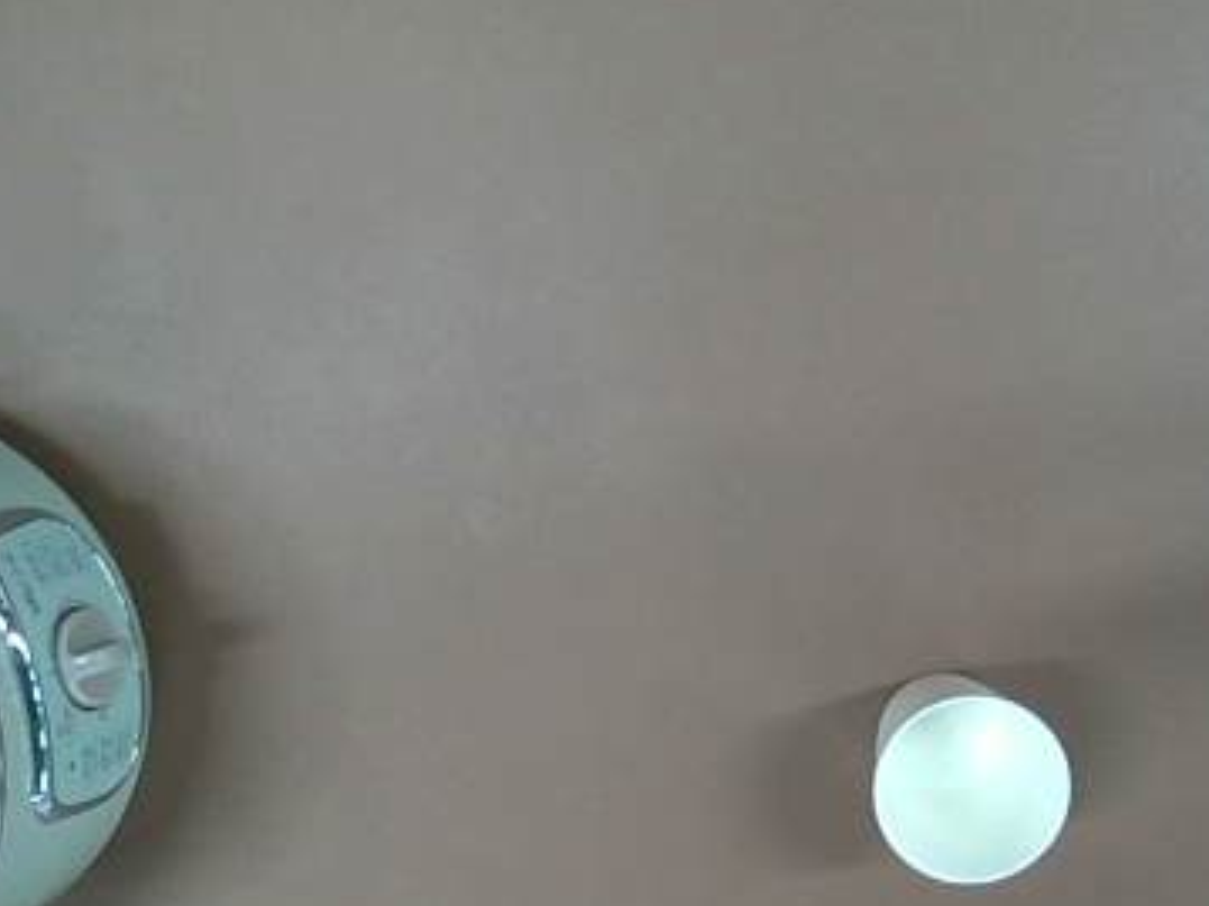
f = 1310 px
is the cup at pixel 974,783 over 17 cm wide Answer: No.
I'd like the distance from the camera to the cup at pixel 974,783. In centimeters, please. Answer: 51.9 cm.
